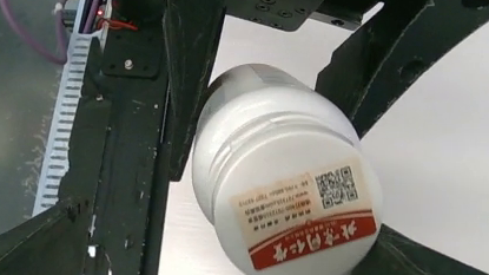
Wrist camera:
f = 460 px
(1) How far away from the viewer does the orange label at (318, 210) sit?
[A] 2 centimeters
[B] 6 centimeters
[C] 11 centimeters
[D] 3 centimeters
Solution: [C]
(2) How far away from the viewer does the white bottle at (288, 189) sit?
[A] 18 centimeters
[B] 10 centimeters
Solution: [B]
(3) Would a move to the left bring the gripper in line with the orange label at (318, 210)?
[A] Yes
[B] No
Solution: [B]
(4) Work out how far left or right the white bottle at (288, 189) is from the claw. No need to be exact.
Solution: Right: 2 centimeters
